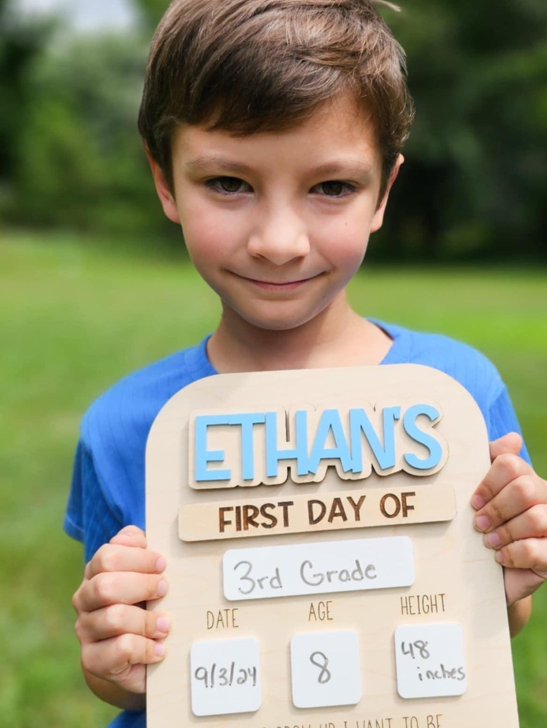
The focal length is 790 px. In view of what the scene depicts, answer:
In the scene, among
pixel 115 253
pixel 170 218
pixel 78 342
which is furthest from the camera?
pixel 115 253

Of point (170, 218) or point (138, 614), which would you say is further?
point (170, 218)

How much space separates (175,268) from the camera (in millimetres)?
17926

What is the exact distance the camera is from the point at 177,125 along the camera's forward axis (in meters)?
1.02

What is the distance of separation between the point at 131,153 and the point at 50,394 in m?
22.1

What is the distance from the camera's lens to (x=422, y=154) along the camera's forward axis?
2086cm

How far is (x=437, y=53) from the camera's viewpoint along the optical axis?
20.6m

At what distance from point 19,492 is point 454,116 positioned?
62.6 ft

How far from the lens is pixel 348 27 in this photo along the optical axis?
1028 mm

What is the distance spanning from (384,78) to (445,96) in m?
21.5

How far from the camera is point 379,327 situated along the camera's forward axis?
4.13 feet

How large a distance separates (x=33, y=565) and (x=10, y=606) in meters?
0.31

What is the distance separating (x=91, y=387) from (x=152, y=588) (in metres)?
5.33

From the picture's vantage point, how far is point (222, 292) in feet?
3.35

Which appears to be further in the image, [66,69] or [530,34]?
[66,69]

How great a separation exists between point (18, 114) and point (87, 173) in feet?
10.7

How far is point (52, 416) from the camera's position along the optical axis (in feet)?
17.6

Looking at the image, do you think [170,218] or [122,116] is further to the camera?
[122,116]

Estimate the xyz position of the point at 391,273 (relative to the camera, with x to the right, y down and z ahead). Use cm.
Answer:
(263, -200, 1756)

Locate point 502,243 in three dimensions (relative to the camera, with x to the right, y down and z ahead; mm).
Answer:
(6607, -3467, 22730)

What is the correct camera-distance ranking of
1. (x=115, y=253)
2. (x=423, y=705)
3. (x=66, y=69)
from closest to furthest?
(x=423, y=705) < (x=115, y=253) < (x=66, y=69)

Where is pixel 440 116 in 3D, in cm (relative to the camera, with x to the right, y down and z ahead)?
(437, -643, 2072)

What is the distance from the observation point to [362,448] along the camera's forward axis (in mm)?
931
